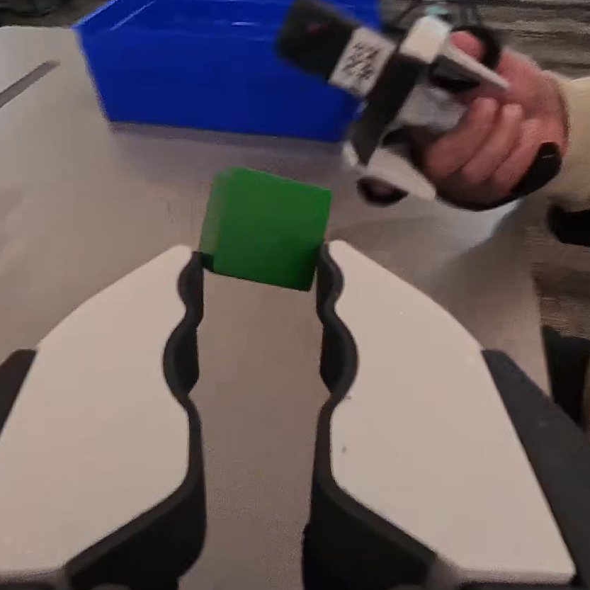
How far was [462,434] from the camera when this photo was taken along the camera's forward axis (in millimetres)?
80

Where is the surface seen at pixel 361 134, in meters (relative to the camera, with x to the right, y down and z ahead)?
(0.035, -0.088, 0.315)

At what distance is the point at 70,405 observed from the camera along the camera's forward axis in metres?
0.08

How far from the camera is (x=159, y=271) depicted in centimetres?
11.2

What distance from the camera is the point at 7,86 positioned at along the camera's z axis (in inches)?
27.74

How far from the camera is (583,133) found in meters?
0.42

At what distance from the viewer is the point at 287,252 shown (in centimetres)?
13.4

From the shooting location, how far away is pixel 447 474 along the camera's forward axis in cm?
7.4

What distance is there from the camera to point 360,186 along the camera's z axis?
0.39m

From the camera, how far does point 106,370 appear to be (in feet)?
0.29
